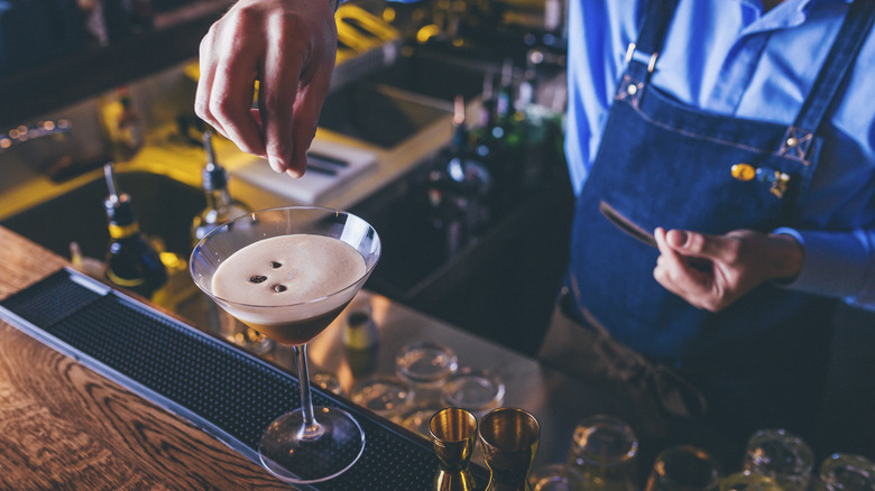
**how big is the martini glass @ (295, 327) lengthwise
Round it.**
I make the martini glass @ (295, 327) about 19 cm.

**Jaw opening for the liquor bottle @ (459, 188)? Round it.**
About 10 cm across.

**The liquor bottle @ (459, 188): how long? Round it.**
Around 24 cm, longest side.

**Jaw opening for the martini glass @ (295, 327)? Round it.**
Maybe 10 cm.

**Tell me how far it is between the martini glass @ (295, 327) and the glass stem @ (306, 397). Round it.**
Close to 5 cm.

